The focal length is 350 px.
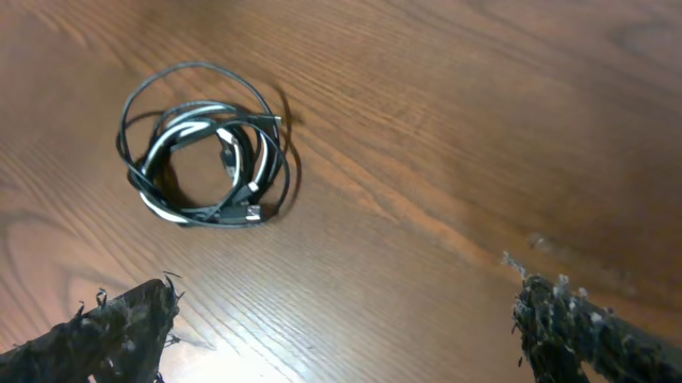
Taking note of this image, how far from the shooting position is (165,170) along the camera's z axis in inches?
14.41

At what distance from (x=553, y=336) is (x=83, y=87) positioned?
20.49 inches

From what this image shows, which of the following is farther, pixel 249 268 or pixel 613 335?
pixel 249 268

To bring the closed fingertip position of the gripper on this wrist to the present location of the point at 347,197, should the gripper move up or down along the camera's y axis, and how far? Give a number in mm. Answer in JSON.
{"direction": "up", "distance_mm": 28}

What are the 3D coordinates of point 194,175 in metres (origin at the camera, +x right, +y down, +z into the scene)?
(-0.149, -0.016, 0.359)

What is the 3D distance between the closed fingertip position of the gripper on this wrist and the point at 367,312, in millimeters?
211

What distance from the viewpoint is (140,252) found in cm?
34.5

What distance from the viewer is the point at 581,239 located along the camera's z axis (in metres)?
0.28

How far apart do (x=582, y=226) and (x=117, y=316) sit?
12.75 inches

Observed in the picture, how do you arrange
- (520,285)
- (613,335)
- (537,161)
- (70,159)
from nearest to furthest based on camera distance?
(613,335) < (520,285) < (537,161) < (70,159)

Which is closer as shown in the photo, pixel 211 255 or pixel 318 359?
pixel 318 359

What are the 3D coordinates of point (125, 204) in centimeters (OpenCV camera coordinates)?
(-22.5, 1.6, 36.3)

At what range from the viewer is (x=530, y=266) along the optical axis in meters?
0.28

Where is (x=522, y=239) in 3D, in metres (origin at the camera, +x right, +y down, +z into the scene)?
(0.154, 0.042, 0.287)

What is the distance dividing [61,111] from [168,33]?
16.1cm

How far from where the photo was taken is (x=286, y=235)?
324 millimetres

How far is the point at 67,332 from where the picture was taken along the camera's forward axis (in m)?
0.07

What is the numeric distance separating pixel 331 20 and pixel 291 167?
0.17 m

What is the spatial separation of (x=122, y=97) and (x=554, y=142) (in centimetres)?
46.2

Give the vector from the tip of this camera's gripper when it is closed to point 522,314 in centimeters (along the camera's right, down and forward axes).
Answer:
(4.8, -0.3, -0.6)

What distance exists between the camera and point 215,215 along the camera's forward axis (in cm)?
32.0

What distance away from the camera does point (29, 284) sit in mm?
357

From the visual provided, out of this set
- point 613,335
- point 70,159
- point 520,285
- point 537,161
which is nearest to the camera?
point 613,335

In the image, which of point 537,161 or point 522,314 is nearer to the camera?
point 522,314

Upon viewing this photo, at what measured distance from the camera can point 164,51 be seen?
16.20 inches

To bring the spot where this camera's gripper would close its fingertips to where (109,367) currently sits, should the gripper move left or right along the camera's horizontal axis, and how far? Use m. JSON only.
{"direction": "left", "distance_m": 0.050}

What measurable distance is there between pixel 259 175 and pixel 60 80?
31.1 cm
